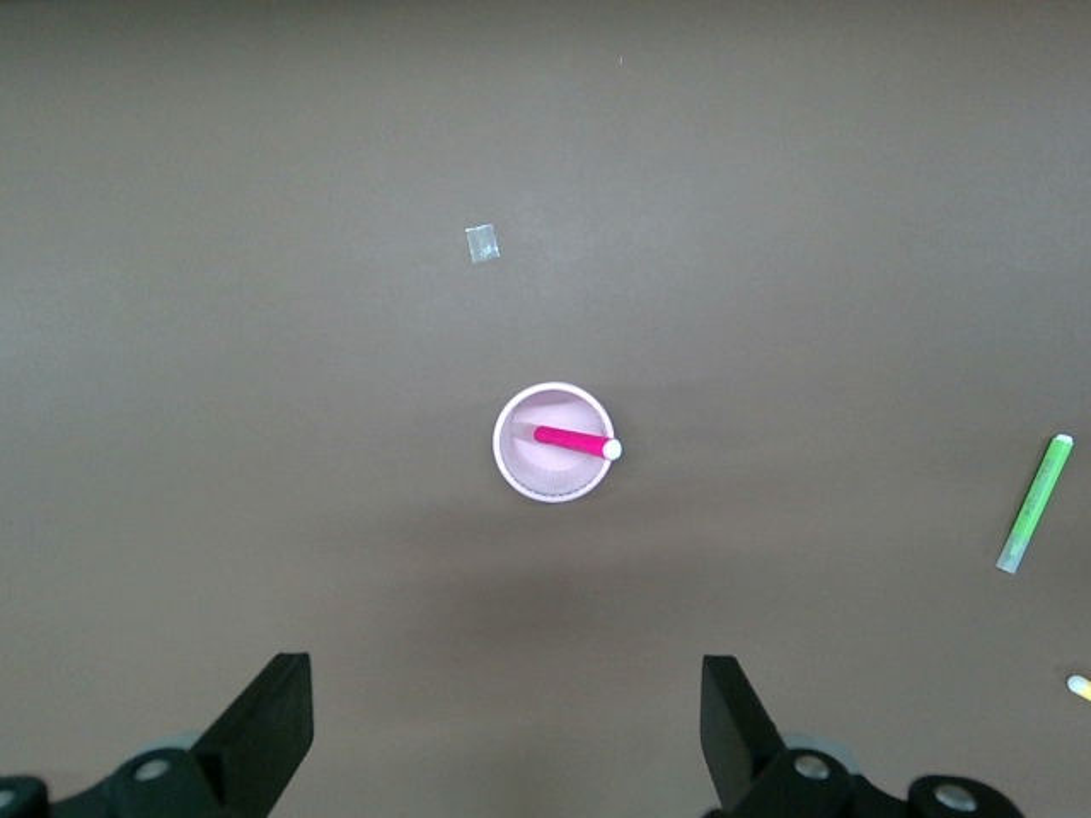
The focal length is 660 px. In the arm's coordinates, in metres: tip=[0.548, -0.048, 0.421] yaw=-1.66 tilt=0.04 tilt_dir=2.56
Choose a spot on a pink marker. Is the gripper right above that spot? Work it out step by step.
Pink marker: at (592, 443)
Where the gripper would land: (548, 433)
Gap right in the image ≈ 0.034 m
Gap up in the image ≈ 0.000 m
Image right, in the arm's axes = (cos(yaw), sin(yaw)) = (cos(-1.66), sin(-1.66)) = (-0.089, -0.996)
Image up, in the arm's axes = (-sin(yaw), cos(yaw)) = (0.996, -0.089)
Move = gap right · image right + gap up · image up = 0.034 · (-0.089, -0.996) + 0.000 · (0.996, -0.089) = (-0.003, -0.034) m
Goal = tip + move = (0.548, -0.048) + (-0.003, -0.034) = (0.545, -0.082) m
Distance to move = √((-0.003)² + (-0.034)²) = 0.034 m
Lined up (within 0.02 m)? 0.034 ≥ 0.02, so no
